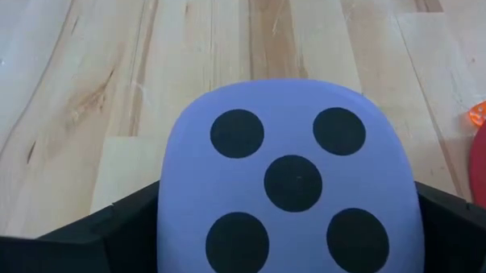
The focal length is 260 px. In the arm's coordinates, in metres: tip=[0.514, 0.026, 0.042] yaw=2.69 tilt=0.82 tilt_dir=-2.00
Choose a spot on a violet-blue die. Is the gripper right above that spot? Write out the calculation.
Violet-blue die: at (289, 187)
Going straight down, the gripper lands at: (283, 182)
Gap right in the image ≈ -0.001 m
Gap up in the image ≈ -0.013 m
Image right, in the arm's axes = (cos(yaw), sin(yaw)) = (cos(2.69), sin(2.69)) = (-0.900, 0.436)
Image up, in the arm's axes = (-sin(yaw), cos(yaw)) = (-0.436, -0.900)
Move = gap right × image right + gap up × image up = -0.001 × (-0.900, 0.436) + (-0.013) × (-0.436, -0.900) = (0.007, 0.011) m
Target = tip + move = (0.514, 0.026) + (0.007, 0.011) = (0.521, 0.037) m
Distance to move = √(0.007² + 0.011²) = 0.013 m
Lined up (within 0.02 m)? 0.013 < 0.02, so yes
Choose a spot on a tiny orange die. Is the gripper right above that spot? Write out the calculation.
Tiny orange die: at (480, 111)
Going straight down, the gripper lands at: (283, 182)
Gap right in the image ≈ 0.137 m
Gap up in the image ≈ 0.061 m
Image right, in the arm's axes = (cos(yaw), sin(yaw)) = (cos(2.69), sin(2.69)) = (-0.900, 0.436)
Image up, in the arm's axes = (-sin(yaw), cos(yaw)) = (-0.436, -0.900)
Move = gap right × image right + gap up × image up = 0.137 × (-0.900, 0.436) + 0.061 × (-0.436, -0.900) = (-0.150, 0.005) m
Target = tip + move = (0.514, 0.026) + (-0.150, 0.005) = (0.364, 0.031) m
Distance to move = √((-0.150)² + 0.005²) = 0.150 m
Lined up (within 0.02 m)? 0.150 ≥ 0.02, so no
